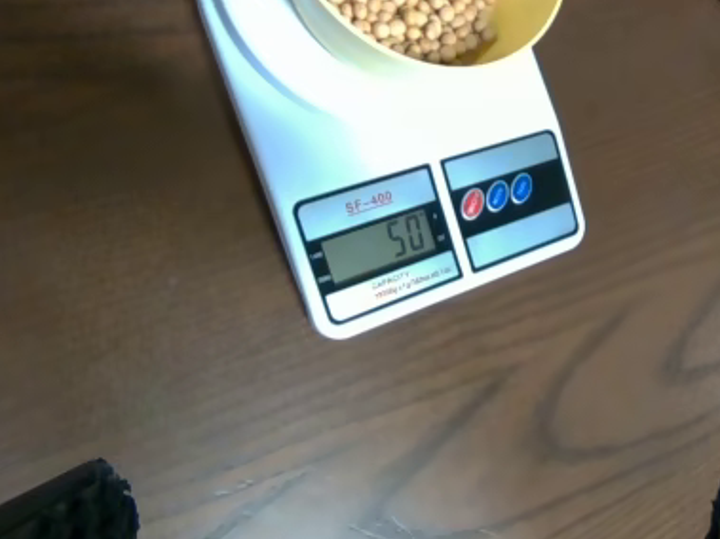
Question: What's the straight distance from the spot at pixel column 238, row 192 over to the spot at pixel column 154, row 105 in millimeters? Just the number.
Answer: 51

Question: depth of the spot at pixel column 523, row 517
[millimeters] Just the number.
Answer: 301

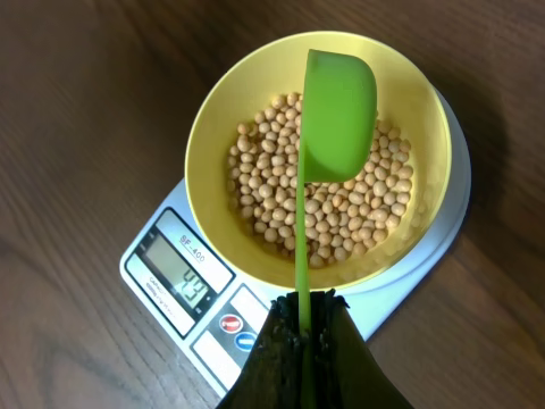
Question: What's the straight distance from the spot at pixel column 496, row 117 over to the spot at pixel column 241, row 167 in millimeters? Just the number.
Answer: 162

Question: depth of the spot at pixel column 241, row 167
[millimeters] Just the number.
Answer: 199

